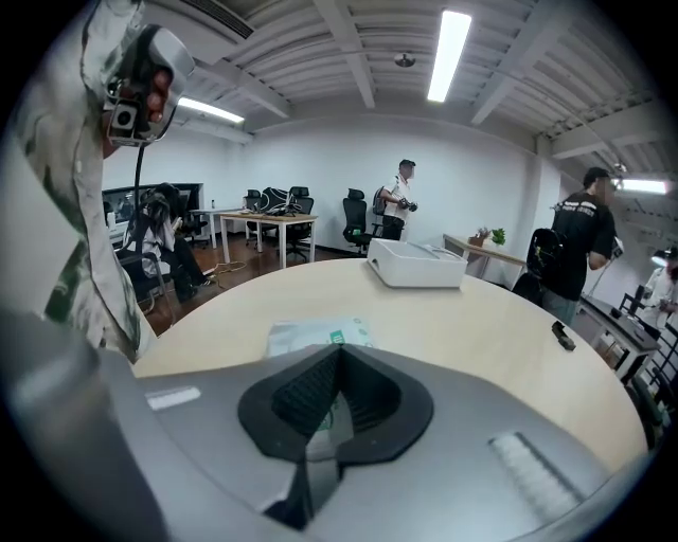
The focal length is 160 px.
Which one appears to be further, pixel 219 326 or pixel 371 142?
pixel 371 142

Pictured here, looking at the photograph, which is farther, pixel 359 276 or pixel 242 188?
pixel 242 188

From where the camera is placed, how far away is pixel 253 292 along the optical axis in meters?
0.298

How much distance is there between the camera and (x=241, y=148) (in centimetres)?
306.9

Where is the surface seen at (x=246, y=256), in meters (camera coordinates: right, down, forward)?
(-1.620, -0.169, 2.479)

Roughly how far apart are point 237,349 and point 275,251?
2946mm

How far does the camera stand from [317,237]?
3182 mm

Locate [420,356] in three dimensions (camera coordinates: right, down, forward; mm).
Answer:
(110, 126, 194)

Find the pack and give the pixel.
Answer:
(316, 336)

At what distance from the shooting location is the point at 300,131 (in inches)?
100.58

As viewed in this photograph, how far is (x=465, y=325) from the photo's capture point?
0.833 feet

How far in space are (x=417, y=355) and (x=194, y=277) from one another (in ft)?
5.890

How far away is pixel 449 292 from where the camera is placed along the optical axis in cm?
37.7

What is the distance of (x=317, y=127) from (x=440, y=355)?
361.0 cm

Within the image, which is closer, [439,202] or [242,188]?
[439,202]

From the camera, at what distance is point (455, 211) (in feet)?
7.183

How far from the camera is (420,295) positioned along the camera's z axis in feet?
1.146

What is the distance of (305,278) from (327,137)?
3182mm
